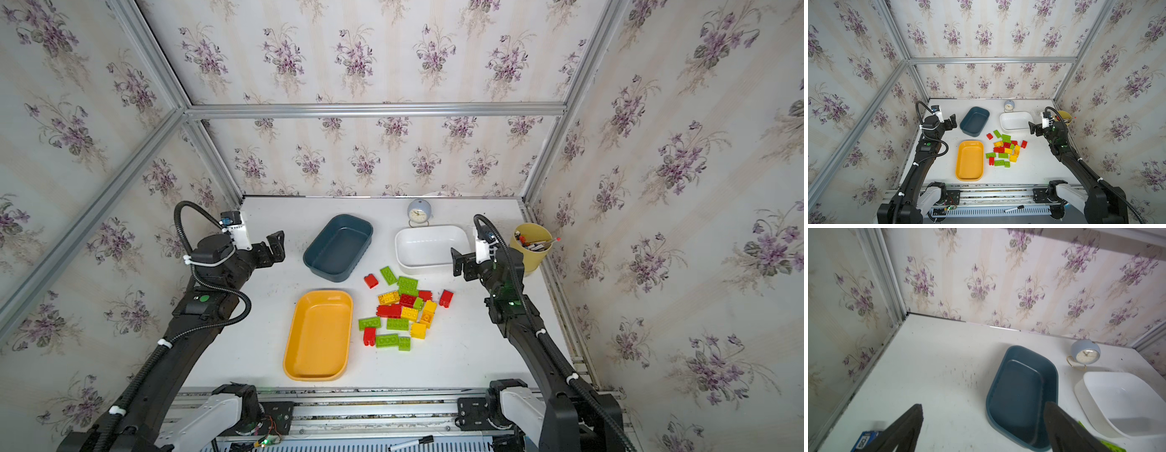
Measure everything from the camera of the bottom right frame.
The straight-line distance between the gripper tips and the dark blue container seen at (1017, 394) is 31.3cm.
